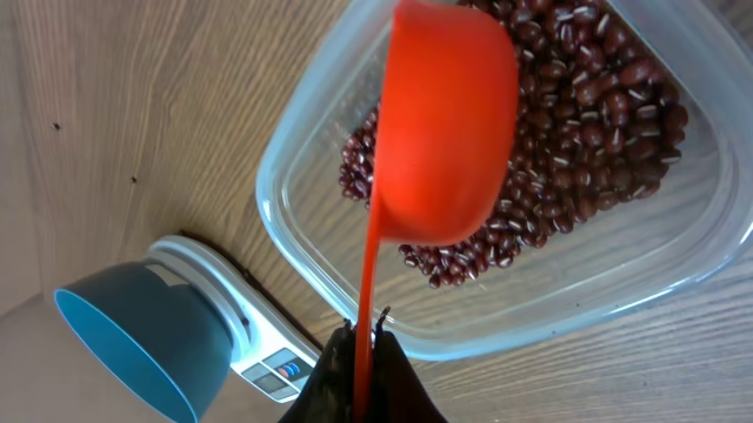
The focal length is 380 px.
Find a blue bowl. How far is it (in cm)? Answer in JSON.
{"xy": [147, 324], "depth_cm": 28.1}
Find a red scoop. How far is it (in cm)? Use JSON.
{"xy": [451, 80], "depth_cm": 7.4}
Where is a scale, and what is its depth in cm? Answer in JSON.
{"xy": [275, 356], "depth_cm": 36.9}
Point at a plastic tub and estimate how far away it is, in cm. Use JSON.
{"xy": [657, 244], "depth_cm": 16.8}
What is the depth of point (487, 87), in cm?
7.6
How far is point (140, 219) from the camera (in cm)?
40.7
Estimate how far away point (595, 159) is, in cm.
12.5
